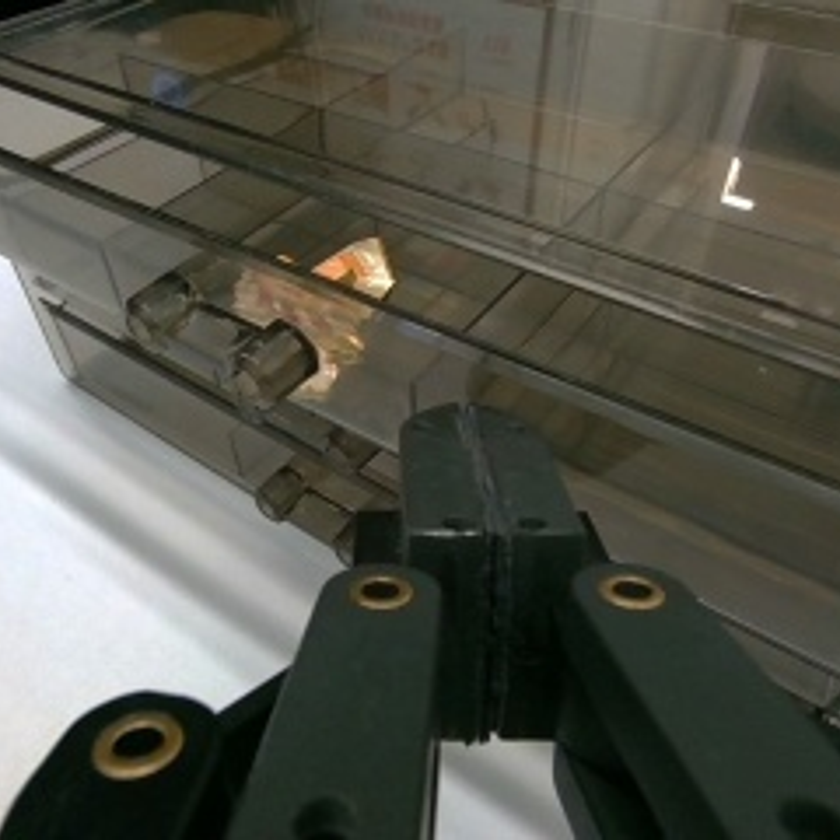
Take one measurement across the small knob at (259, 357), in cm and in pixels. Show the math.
Physical size ≈ 1.2 cm
Edge pixels: (238, 336), (292, 390)
Size in the image = √((292 − 238)² + (390 − 336)²) = 76 px
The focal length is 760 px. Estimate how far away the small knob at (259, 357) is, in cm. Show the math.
Depth = focal length × physical size ÷ size in the image = 760 × 1.2 ÷ 76 = 12.0 cm
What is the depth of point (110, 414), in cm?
23.8
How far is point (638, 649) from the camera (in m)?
0.062
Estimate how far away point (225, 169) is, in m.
0.124
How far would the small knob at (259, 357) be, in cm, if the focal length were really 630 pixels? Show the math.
Depth = focal length × physical size ÷ size in the image = 630 × 1.2 ÷ 76 = 9.9 cm
